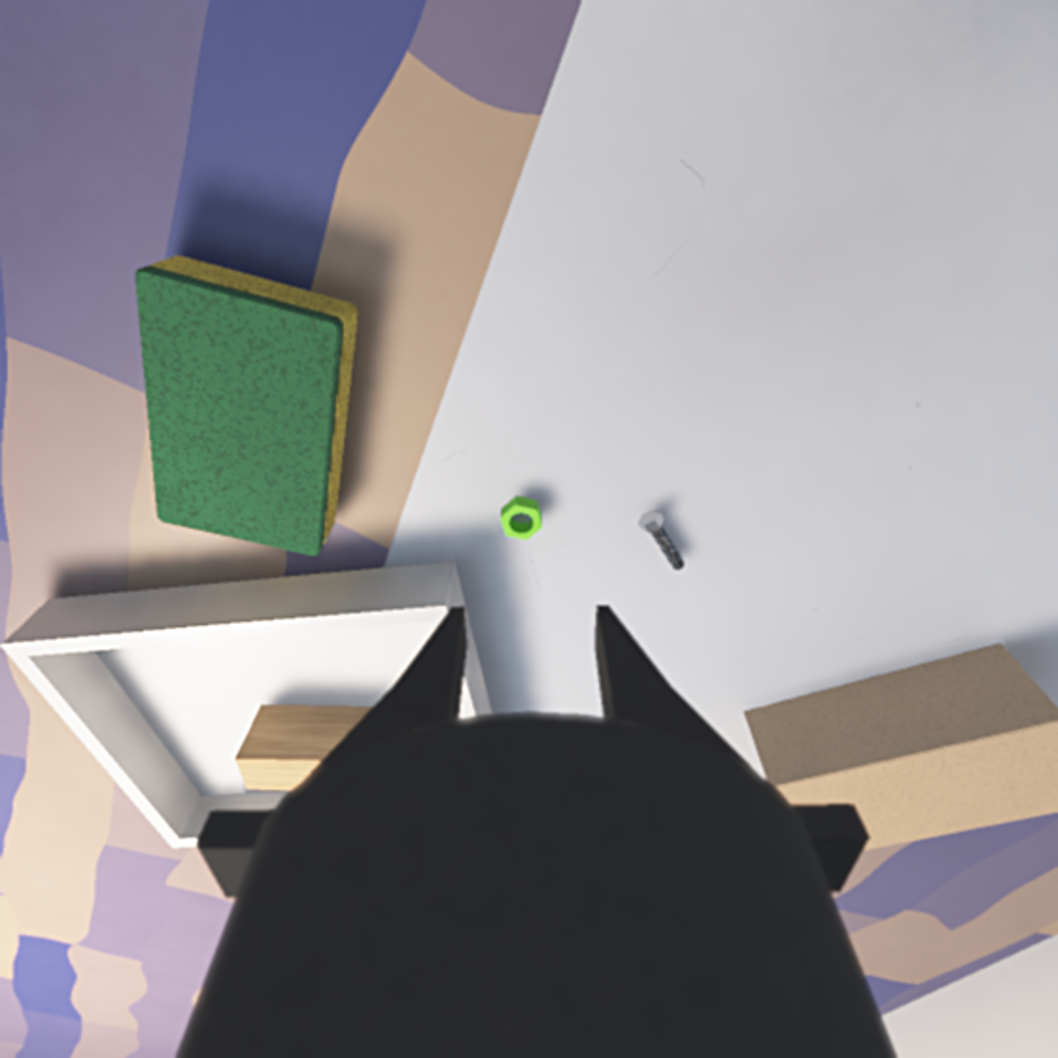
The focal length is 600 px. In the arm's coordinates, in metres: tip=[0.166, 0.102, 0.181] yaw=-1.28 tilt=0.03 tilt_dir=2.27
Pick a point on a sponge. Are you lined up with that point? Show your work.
Sponge: pixel (244, 401)
Where the gripper would land: (535, 409)
Gap right in the picture ≈ -0.101 m
Gap up in the picture ≈ 0.014 m
Picture right, in the arm's axes = (cos(yaw), sin(yaw)) = (cos(-1.28), sin(-1.28)) = (0.287, -0.958)
Picture up, in the arm's axes = (-sin(yaw), cos(yaw)) = (0.958, 0.287)
Move = gap right · picture right + gap up · picture up = -0.101 · (0.287, -0.958) + 0.014 · (0.958, 0.287) = (-0.016, 0.101) m
Goal = tip + move = (0.166, 0.102) + (-0.016, 0.101) = (0.150, 0.203) m
Length of the move = √((-0.016)² + 0.101²) = 0.102 m
Lined up (within 0.02 m)? 0.102 ≥ 0.02, so no
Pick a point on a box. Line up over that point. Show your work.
Box: pixel (919, 747)
Where the gripper would land: (535, 409)
Gap right in the picture ≈ 0.176 m
Gap up in the picture ≈ -0.148 m
Picture right, in the arm's axes = (cos(yaw), sin(yaw)) = (cos(-1.28), sin(-1.28)) = (0.287, -0.958)
Picture up, in the arm's axes = (-sin(yaw), cos(yaw)) = (0.958, 0.287)
Move = gap right · picture right + gap up · picture up = 0.176 · (0.287, -0.958) + (-0.148) · (0.958, 0.287) = (-0.091, -0.211) m
Goal = tip + move = (0.166, 0.102) + (-0.091, -0.211) = (0.075, -0.109) m
Length of the move = √((-0.091)² + (-0.211)²) = 0.230 m
Lined up to begin with (within 0.02 m)? 0.230 ≥ 0.02, so no
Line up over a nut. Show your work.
Nut: pixel (522, 528)
Where the gripper would land: (535, 409)
Gap right in the picture ≈ -0.005 m
Gap up in the picture ≈ -0.053 m
Picture right, in the arm's axes = (cos(yaw), sin(yaw)) = (cos(-1.28), sin(-1.28)) = (0.287, -0.958)
Picture up, in the arm's axes = (-sin(yaw), cos(yaw)) = (0.958, 0.287)
Move = gap right · picture right + gap up · picture up = -0.005 · (0.287, -0.958) + (-0.053) · (0.958, 0.287) = (-0.052, -0.010) m
Goal = tip + move = (0.166, 0.102) + (-0.052, -0.010) = (0.114, 0.092) m
Length of the move = √((-0.052)² + (-0.010)²) = 0.053 m
Lined up to begin with (within 0.02 m)? 0.053 ≥ 0.02, so no
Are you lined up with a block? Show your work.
Block: pixel (291, 743)
Where the gripper would land: (535, 409)
Gap right in the picture ≈ -0.126 m
Gap up in the picture ≈ -0.171 m
Picture right, in the arm's axes = (cos(yaw), sin(yaw)) = (cos(-1.28), sin(-1.28)) = (0.287, -0.958)
Picture up, in the arm's axes = (-sin(yaw), cos(yaw)) = (0.958, 0.287)
Move = gap right · picture right + gap up · picture up = -0.126 · (0.287, -0.958) + (-0.171) · (0.958, 0.287) = (-0.200, 0.072) m
Goal = tip + move = (0.166, 0.102) + (-0.200, 0.072) = (-0.034, 0.174) m
Length of the move = √((-0.200)² + 0.072²) = 0.213 m
Lined up (within 0.02 m)? 0.213 ≥ 0.02, so no
